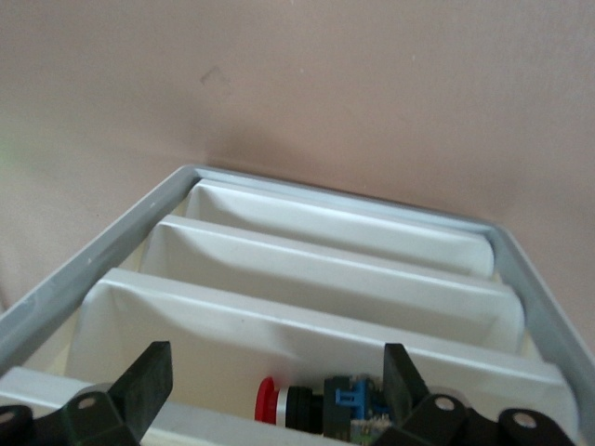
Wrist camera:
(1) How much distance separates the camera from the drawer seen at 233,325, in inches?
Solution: 7.6
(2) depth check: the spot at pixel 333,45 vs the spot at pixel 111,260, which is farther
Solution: spot at pixel 333,45
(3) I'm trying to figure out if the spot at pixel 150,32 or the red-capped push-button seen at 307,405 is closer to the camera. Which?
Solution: red-capped push-button seen at 307,405
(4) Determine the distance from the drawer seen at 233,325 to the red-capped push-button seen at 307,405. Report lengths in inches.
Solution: 2.4
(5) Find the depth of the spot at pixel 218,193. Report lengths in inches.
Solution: 12.1
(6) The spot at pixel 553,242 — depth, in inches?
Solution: 11.9
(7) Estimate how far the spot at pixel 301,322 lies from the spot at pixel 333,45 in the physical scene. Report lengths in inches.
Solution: 7.7
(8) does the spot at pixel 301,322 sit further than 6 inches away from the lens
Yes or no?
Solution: Yes
